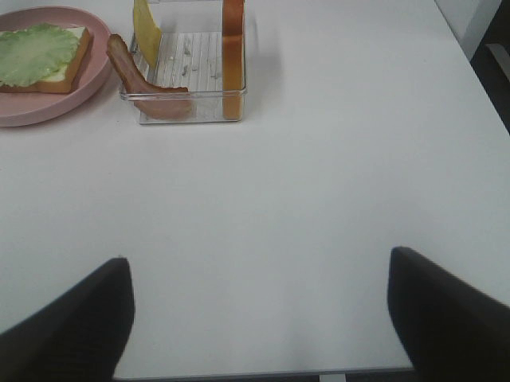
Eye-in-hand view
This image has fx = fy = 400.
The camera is 336 millimeters above the tabletop.
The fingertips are 220 millimeters off the tabletop.
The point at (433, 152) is 0 millimeters above the tabletop.
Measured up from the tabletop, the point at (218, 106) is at 26 millimeters.
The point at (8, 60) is 27 millimeters above the tabletop.
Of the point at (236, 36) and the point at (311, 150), the point at (311, 150) is lower.
